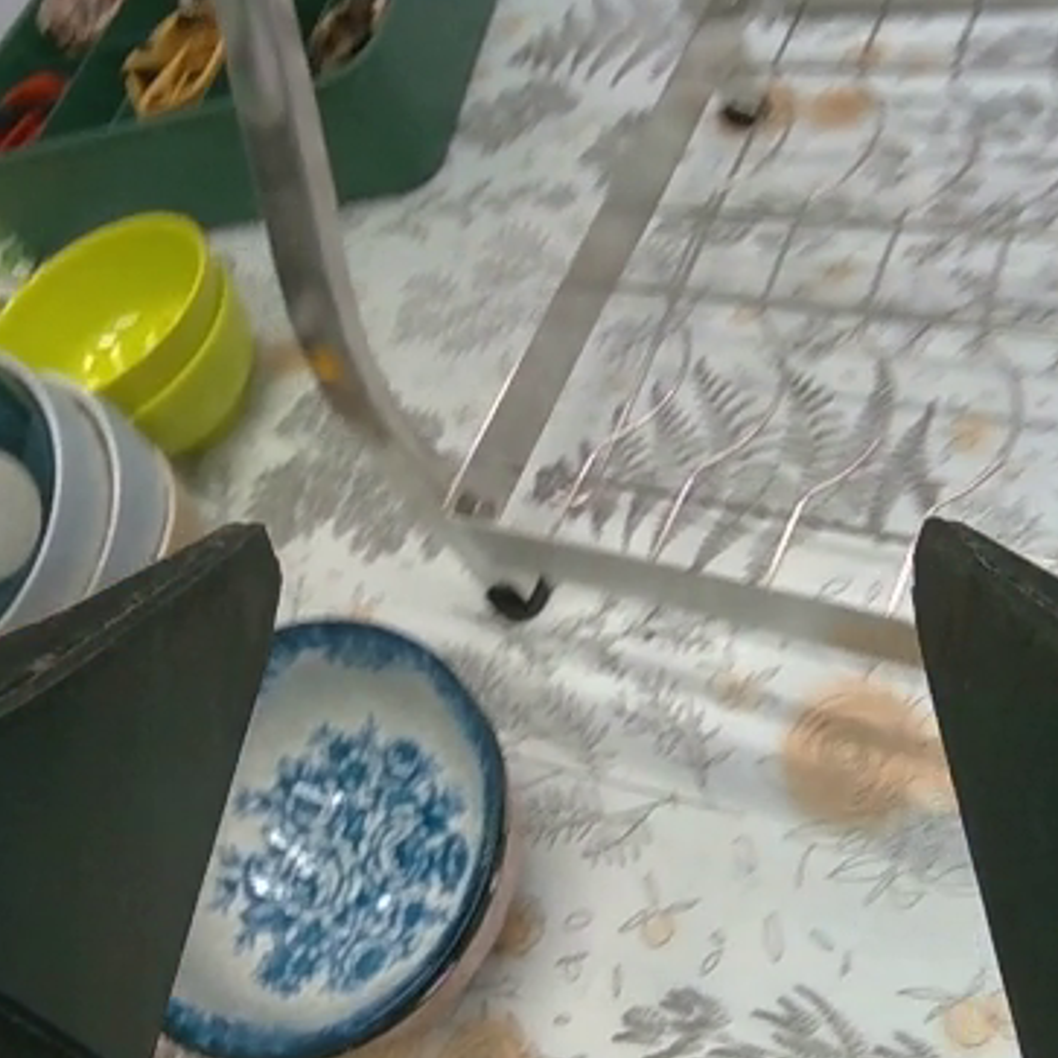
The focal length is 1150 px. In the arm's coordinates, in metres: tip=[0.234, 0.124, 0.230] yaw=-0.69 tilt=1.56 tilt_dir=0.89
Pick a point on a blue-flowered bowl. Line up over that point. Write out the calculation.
Blue-flowered bowl: at (357, 843)
Going straight down, the gripper lands at: (892, 956)
Offset right in the image ≈ -0.156 m
Offset up in the image ≈ 0.038 m
Image right, in the arm's axes = (cos(yaw), sin(yaw)) = (cos(-0.69), sin(-0.69)) = (0.771, -0.637)
Image up, in the arm's axes = (-sin(yaw), cos(yaw)) = (0.637, 0.771)
Move = offset right × image right + offset up × image up = -0.156 × (0.771, -0.637) + 0.038 × (0.637, 0.771) = (-0.096, 0.129) m
New position = tip + move = (0.234, 0.124) + (-0.096, 0.129) = (0.138, 0.253) m
Length of the move = √((-0.096)² + 0.129²) = 0.161 m
Lined up before the move (within 0.02 m)? 0.161 ≥ 0.02, so no
